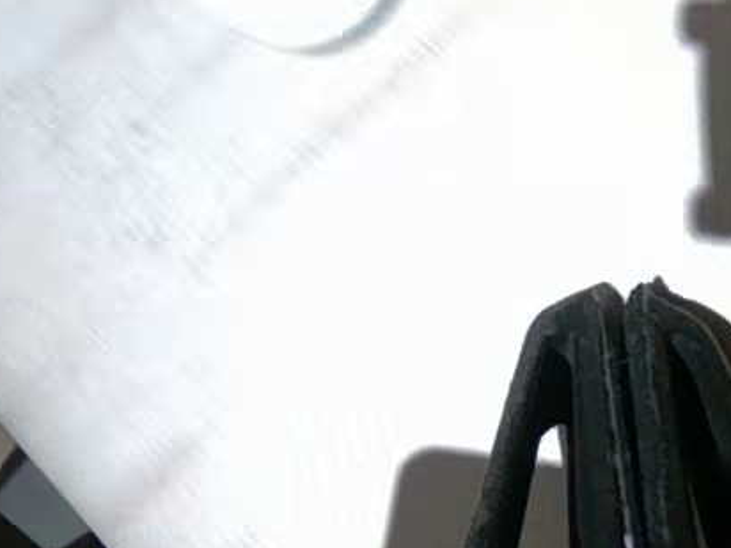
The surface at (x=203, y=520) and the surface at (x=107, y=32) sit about 6cm from each other.
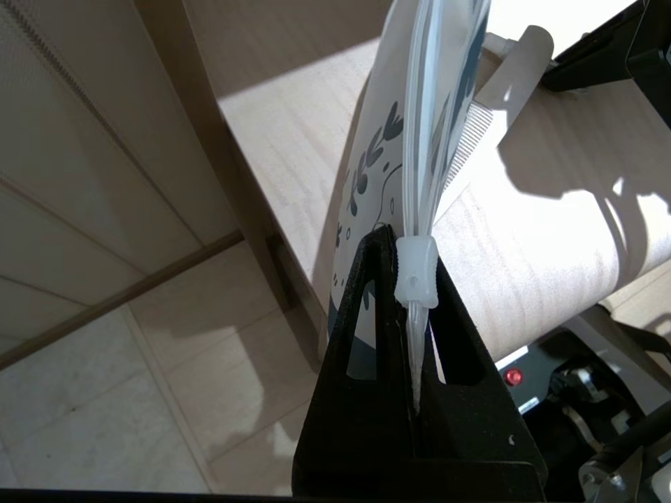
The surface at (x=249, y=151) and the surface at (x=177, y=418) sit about 85cm from each other.
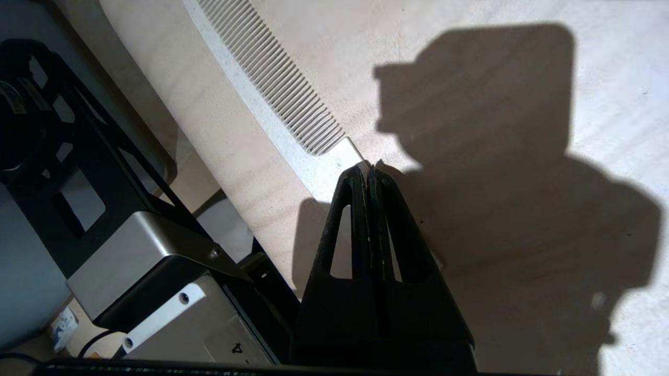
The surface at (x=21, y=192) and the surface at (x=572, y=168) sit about 48cm from each other.
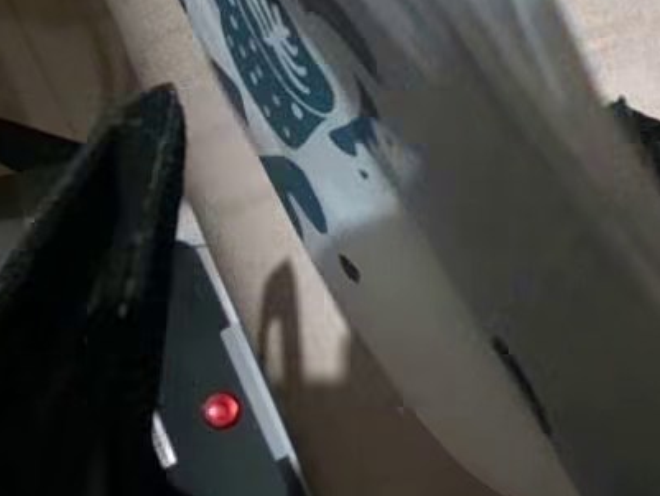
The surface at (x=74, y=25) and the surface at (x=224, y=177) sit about 84cm from each other.
